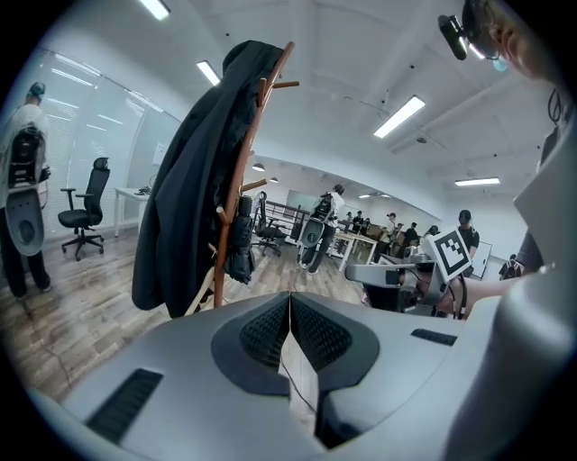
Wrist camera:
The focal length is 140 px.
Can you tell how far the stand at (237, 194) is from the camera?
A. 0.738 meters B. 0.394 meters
B
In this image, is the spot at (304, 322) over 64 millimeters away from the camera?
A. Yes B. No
A
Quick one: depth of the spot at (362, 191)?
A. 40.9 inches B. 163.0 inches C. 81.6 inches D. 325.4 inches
B
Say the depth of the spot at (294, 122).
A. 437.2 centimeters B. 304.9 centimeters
B
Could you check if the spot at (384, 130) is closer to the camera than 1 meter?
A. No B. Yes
A
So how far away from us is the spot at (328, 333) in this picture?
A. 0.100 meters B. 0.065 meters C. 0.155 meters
B
